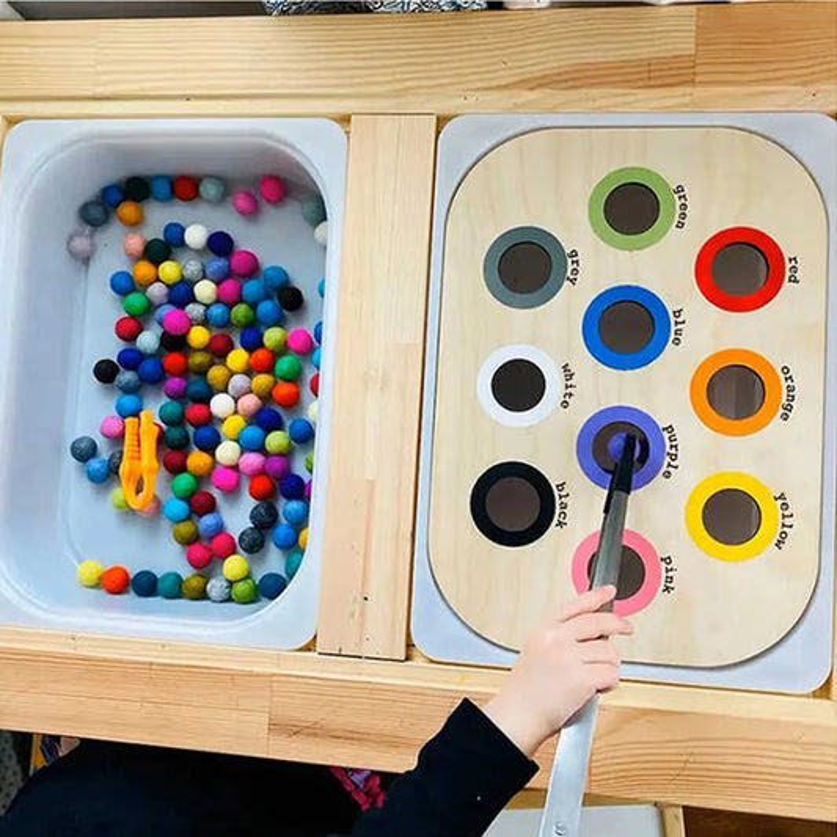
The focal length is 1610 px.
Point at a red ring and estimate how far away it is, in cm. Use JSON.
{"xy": [746, 299], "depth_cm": 120.7}
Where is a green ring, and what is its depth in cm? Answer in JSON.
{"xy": [632, 179], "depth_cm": 123.7}
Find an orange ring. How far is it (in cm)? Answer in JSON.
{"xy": [726, 421], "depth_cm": 120.2}
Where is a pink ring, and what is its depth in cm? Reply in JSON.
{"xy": [646, 559], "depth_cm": 119.6}
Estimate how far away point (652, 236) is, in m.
1.23
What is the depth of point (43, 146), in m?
1.34
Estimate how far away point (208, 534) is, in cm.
140.1
